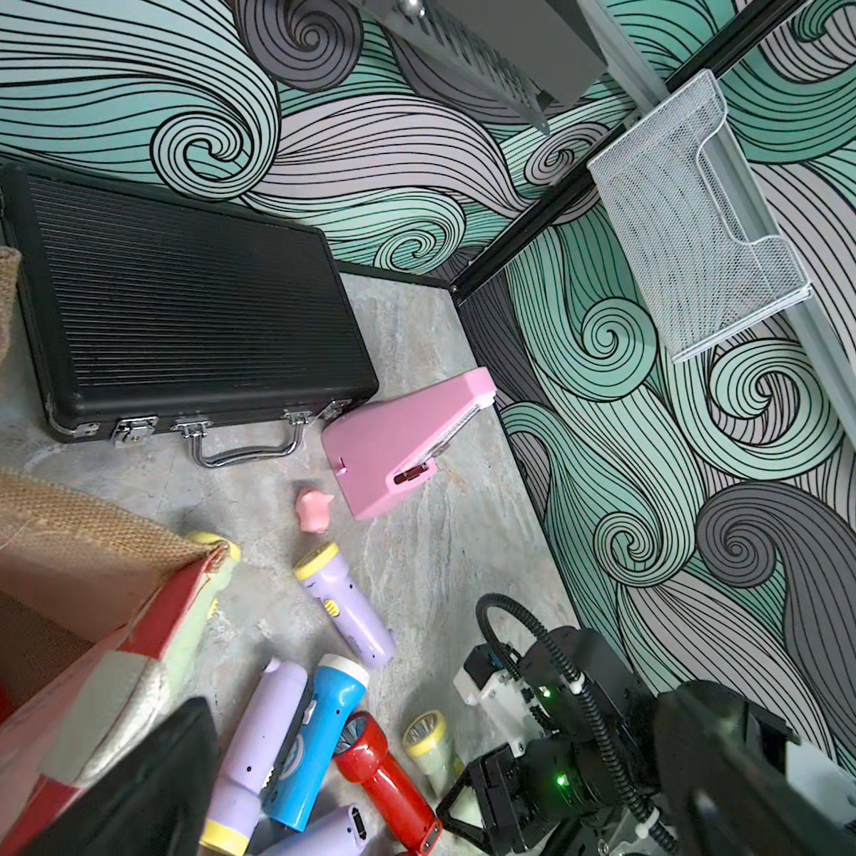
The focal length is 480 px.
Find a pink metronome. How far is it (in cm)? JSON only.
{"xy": [384, 441], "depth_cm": 49.5}
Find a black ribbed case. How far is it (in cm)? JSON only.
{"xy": [190, 316], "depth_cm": 42.7}
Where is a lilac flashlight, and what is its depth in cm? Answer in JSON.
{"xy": [323, 572], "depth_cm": 44.6}
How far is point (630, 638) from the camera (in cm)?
76.6
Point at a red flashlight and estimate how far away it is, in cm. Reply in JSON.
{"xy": [366, 762], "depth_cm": 40.8}
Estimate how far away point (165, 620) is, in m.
0.183
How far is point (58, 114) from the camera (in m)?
0.402
